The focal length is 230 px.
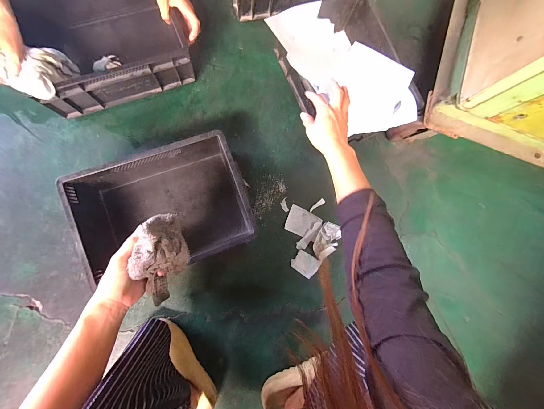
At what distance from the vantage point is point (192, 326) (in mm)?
568

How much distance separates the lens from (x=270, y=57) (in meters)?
0.659

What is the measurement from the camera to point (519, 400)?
89.7 cm

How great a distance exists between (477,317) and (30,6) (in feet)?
4.587

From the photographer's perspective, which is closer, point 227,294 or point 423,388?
point 423,388

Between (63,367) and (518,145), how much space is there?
948 mm

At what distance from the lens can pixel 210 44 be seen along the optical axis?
0.641 m

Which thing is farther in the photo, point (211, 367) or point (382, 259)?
point (211, 367)

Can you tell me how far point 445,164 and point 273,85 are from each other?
554 millimetres

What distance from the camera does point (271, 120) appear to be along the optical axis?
64.4 cm

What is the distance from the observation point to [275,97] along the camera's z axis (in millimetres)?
653

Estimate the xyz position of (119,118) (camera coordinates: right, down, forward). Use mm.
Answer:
(-391, -220, 597)

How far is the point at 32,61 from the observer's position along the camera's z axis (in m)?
0.458

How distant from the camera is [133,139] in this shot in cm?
59.2

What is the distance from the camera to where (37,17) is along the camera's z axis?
557mm

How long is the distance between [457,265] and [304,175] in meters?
0.520

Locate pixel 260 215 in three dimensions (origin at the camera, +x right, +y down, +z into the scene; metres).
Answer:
(-0.031, 0.030, 0.615)

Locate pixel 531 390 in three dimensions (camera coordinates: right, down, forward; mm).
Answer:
(964, 692, 869)

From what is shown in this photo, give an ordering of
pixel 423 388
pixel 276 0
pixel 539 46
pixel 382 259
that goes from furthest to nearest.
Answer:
pixel 276 0, pixel 539 46, pixel 382 259, pixel 423 388

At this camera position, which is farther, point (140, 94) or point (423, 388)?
point (140, 94)

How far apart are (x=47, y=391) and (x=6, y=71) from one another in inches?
21.94

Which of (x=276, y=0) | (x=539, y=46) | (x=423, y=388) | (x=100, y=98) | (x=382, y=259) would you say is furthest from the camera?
(x=276, y=0)

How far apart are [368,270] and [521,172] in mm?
830
